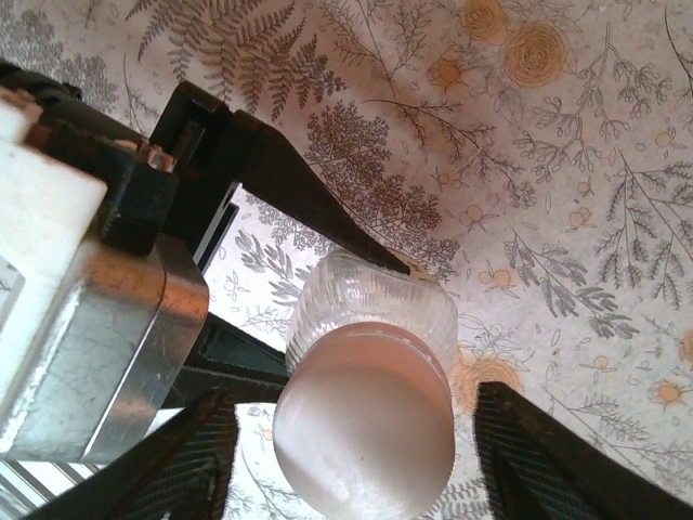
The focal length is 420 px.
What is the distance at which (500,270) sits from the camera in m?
0.28

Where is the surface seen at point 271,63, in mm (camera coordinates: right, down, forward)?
(-51, -134, 280)

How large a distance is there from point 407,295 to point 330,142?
0.16 meters

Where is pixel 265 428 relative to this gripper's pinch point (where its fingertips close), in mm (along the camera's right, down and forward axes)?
(-64, 91, 219)

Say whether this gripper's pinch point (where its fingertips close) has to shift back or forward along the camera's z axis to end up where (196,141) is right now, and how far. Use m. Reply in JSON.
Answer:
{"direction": "forward", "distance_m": 0.032}

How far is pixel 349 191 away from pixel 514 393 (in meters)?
0.22

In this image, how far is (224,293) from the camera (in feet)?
1.00

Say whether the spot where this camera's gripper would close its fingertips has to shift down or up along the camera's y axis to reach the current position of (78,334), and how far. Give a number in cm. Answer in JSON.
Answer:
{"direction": "up", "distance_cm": 2.0}

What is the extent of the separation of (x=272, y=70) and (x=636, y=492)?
291 mm

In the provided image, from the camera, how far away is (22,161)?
67 millimetres

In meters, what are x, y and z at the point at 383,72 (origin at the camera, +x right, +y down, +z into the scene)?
(0.023, -0.125, 0.274)

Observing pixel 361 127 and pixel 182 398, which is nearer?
pixel 182 398

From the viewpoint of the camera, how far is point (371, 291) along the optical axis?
0.488 ft

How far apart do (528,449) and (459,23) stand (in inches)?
10.68

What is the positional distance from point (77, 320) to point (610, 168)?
0.30 meters

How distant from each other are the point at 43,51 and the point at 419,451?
0.36 meters

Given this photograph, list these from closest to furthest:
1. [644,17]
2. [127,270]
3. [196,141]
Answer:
[127,270] < [196,141] < [644,17]

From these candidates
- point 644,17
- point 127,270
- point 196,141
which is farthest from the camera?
point 644,17

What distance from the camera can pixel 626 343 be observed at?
280 mm

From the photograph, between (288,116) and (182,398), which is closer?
(182,398)

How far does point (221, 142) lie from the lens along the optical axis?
12.7 centimetres

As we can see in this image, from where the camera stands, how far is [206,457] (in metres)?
0.08

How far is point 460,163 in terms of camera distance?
0.906 ft

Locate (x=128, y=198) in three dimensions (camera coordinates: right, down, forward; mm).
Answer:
(-38, -11, 73)

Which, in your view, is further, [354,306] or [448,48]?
[448,48]

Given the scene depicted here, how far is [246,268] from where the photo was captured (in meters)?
0.30

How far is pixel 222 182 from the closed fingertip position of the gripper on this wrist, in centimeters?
7.8
